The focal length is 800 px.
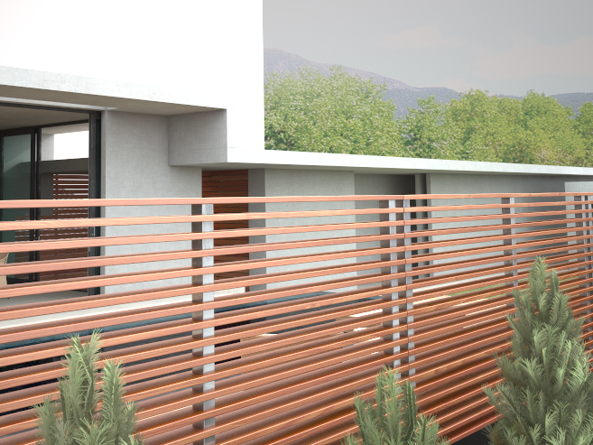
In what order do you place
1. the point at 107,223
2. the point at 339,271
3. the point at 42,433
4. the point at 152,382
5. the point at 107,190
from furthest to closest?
the point at 107,190 → the point at 339,271 → the point at 152,382 → the point at 107,223 → the point at 42,433

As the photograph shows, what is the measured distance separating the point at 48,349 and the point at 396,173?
65.0 feet

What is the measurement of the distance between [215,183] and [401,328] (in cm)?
1292

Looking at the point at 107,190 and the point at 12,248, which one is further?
the point at 107,190

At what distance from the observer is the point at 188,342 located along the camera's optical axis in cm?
389

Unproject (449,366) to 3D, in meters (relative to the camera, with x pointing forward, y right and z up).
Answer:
(5.90, 1.08, -1.01)

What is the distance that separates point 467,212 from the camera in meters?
23.9

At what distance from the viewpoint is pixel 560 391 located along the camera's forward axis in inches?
203

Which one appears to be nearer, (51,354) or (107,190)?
(51,354)

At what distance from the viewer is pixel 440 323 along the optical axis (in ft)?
19.9

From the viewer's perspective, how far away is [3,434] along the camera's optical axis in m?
3.11

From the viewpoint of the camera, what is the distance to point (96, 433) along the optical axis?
2349 millimetres

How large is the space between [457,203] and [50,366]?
20900 millimetres

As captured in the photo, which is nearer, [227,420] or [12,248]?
[12,248]

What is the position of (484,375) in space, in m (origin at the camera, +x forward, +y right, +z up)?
(6.34, 1.42, -1.14)

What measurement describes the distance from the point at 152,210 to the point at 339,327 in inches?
389

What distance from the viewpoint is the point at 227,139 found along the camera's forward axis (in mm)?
13616

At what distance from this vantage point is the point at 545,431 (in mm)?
5211

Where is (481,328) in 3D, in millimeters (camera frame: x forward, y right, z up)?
(6373, 1420, -798)

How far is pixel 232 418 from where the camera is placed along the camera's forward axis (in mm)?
4198

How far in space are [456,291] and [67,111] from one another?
29.6ft

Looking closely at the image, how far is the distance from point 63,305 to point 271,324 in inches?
54.7

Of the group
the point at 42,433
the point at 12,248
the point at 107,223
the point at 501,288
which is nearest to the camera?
the point at 42,433
